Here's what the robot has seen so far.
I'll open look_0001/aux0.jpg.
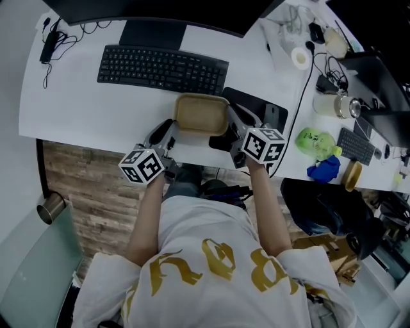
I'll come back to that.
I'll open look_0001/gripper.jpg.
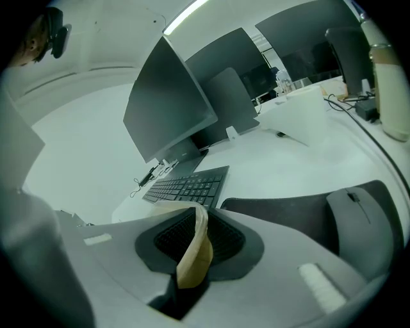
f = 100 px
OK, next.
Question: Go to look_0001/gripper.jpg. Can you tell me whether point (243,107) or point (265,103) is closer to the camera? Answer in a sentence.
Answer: Between point (243,107) and point (265,103), the lens is nearest to point (243,107).

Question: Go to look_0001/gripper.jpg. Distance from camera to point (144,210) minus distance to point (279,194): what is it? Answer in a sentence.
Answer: From the viewpoint, point (144,210) is farther than point (279,194) by approximately 19.8 centimeters.

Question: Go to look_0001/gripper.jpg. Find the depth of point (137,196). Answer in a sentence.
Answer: The range from the camera to point (137,196) is 51.1 centimeters.

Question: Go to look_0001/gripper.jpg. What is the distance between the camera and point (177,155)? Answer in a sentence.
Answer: Point (177,155) appears at a camera distance of 49.4 centimeters.

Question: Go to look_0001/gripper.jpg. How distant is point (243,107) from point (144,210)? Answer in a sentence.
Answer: The Euclidean distance from point (144,210) to point (243,107) measures 53.2 centimeters.

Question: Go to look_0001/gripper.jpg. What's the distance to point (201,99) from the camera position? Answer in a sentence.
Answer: The camera is separated from point (201,99) by 20.9 centimeters.

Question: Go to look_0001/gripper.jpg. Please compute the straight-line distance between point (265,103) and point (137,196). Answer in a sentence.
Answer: The distance from point (265,103) to point (137,196) is 112.0 centimeters.

